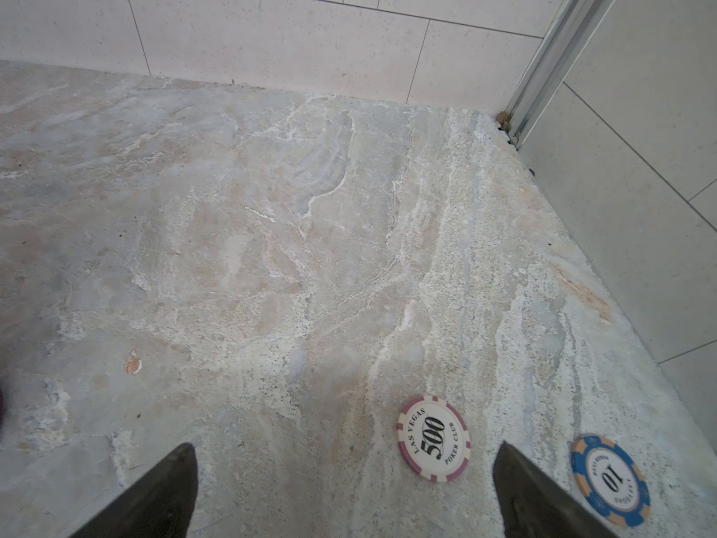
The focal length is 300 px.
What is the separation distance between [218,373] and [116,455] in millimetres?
54

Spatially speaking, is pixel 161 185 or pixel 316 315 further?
pixel 161 185

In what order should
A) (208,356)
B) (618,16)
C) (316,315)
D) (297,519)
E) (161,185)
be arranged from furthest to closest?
(618,16) → (161,185) → (316,315) → (208,356) → (297,519)

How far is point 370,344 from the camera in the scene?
0.630 ft

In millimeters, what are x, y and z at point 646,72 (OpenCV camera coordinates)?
(232, -147, 268)

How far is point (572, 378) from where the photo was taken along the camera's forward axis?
20.9cm

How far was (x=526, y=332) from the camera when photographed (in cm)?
22.4

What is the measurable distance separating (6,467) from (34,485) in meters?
0.02

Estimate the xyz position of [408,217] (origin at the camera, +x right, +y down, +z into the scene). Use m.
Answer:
(0.043, -0.041, 0.271)

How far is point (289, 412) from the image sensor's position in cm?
15.8

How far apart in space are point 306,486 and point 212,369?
77 millimetres

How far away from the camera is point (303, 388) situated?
167mm

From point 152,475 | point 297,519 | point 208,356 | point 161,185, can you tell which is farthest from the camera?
point 161,185

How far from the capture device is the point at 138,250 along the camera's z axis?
200mm

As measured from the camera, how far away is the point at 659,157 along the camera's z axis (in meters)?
0.25

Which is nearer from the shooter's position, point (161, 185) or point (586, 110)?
point (161, 185)

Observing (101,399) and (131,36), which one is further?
(131,36)

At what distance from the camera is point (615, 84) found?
0.954ft

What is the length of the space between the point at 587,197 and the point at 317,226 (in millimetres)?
251

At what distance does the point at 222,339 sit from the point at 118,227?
117mm

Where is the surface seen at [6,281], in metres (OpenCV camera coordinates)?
(-0.215, 0.007, 0.170)

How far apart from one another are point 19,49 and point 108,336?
340 millimetres

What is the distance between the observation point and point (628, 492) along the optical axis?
17.0cm
